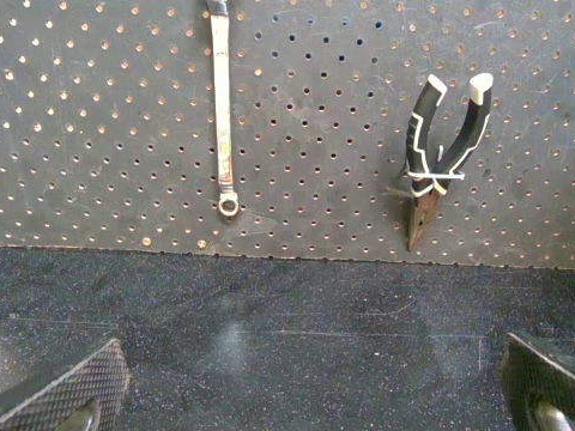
<question>I'd like to know which is nearer the camera: pixel [243, 399] or pixel [313, 169].</question>
<answer>pixel [243, 399]</answer>
<question>Looking at this photo, what's the depth of pixel [249, 76] (mm)? Just the number.</question>
<answer>312</answer>
<question>Where along the depth axis is pixel [359, 139], counting from the camera (mm)? Just the number.</question>
<answer>330</answer>
